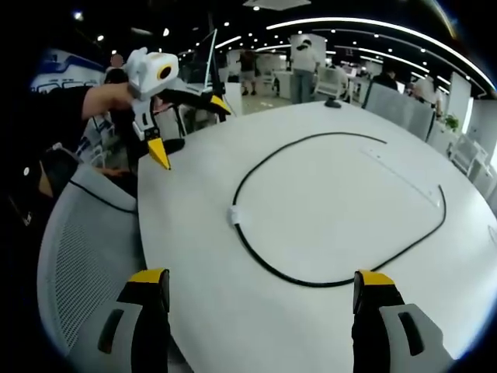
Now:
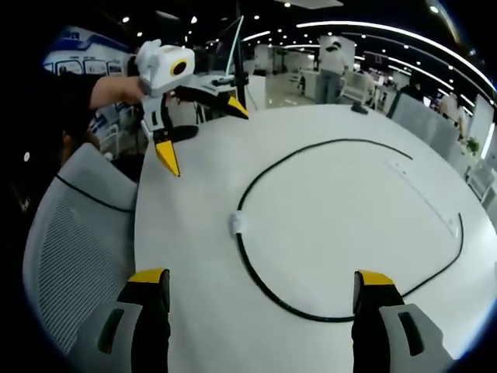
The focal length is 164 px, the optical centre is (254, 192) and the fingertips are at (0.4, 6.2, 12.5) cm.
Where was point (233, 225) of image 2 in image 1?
[231, 218]
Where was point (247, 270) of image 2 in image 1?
[249, 254]
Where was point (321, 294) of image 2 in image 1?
[315, 264]
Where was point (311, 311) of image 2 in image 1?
[309, 279]
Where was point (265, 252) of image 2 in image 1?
[262, 236]
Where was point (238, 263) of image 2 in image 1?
[239, 248]
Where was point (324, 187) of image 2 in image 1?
[307, 177]
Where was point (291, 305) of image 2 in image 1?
[291, 276]
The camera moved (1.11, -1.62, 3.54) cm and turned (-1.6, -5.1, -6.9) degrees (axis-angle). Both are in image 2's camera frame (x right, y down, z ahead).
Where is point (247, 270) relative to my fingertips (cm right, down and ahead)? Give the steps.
Match in image 1: (249, 254)
Lens distortion: too large to triangulate
Depth by eye: about 18.1 cm
Right of the camera: about -0.9 cm
Down from the camera: about 9.4 cm
From the fingertips = (right, down, depth) - fingertips = (-0.9, 9.4, 18.1) - (0.4, 6.2, 12.5) = (-1.3, 3.2, 5.6) cm
Between the fingers? no
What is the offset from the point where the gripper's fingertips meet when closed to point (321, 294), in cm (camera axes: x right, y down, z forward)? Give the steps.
Match in image 1: (315, 264)
Lens distortion: too large to triangulate
Depth by eye: about 15.2 cm
Right of the camera: about 7.8 cm
Down from the camera: about 11.8 cm
From the fingertips = (right, down, depth) - fingertips = (7.8, 11.8, 15.2) - (0.4, 6.2, 12.5) = (7.4, 5.6, 2.7) cm
Between the fingers? no
